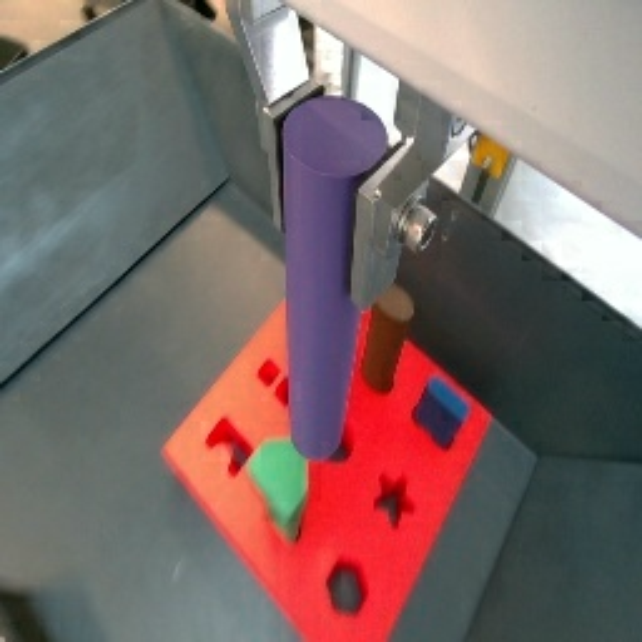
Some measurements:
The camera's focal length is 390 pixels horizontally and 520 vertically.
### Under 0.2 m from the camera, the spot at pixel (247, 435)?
nope

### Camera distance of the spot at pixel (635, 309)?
I'd say 0.396 m.

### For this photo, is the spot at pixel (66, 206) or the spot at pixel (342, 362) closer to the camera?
The spot at pixel (342, 362).

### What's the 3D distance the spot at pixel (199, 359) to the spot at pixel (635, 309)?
Looks like 0.473 m.

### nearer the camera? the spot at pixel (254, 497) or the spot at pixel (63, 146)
That's the spot at pixel (254, 497).

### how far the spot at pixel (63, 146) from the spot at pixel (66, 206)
That's roughly 0.055 m.

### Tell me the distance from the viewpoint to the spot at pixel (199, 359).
Roughly 0.467 m.

